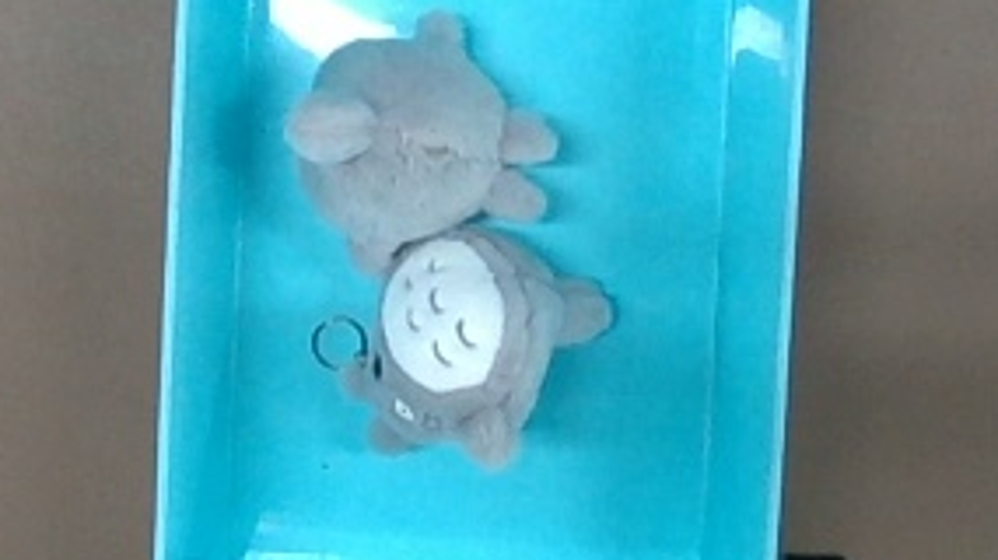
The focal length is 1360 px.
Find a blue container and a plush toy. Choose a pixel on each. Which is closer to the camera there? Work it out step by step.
Blue container: pixel (635, 8), depth ≈ 62.2 cm
Plush toy: pixel (400, 138), depth ≈ 55.8 cm
Depths: 55.8 < 62.2
Closer: plush toy
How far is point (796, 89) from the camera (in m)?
0.53
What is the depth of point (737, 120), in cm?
60.4
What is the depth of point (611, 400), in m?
0.63
